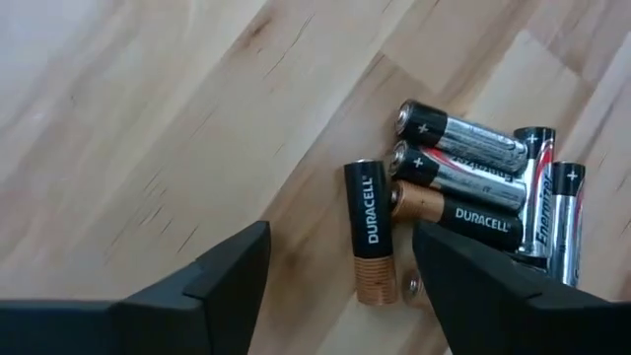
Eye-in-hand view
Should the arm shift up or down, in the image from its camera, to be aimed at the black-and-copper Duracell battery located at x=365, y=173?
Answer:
Up
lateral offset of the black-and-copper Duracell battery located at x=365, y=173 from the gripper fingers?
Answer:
0.2 in right
